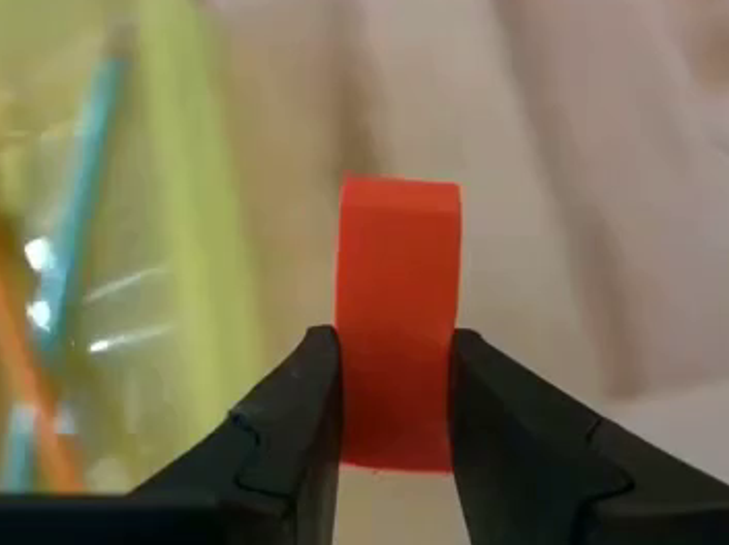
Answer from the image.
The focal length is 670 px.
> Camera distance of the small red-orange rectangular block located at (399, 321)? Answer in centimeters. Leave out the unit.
10.0
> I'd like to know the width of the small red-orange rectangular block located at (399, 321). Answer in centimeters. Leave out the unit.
1.7
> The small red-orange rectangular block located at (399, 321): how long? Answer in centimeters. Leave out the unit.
4.4
